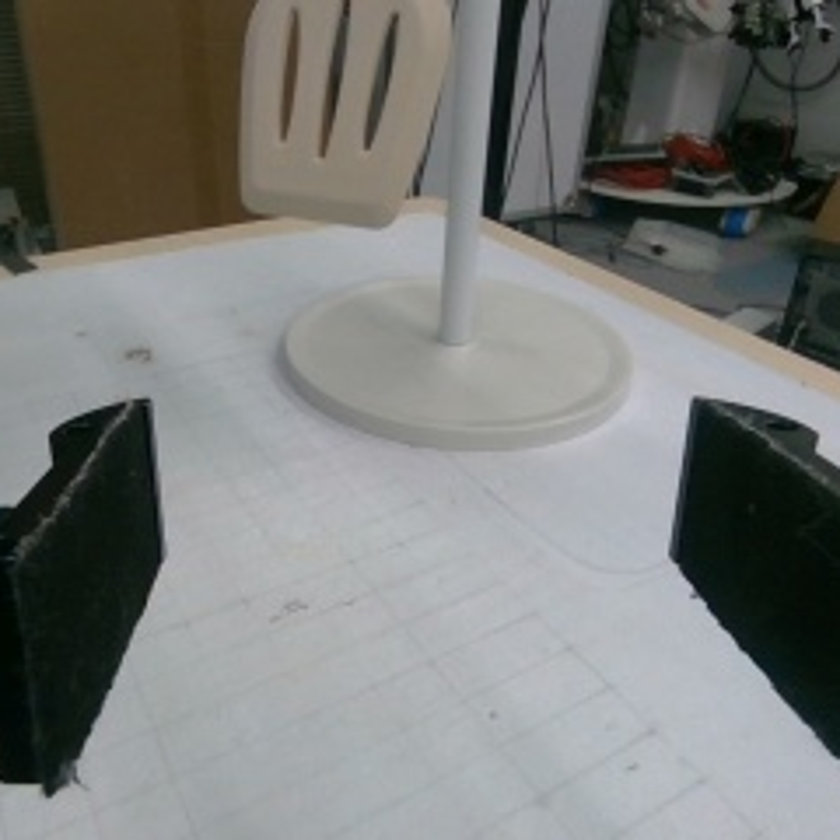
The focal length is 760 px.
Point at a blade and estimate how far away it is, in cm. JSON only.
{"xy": [341, 106], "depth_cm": 28.7}
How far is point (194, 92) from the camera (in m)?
1.756
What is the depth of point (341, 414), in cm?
40.2
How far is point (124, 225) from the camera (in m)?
1.840
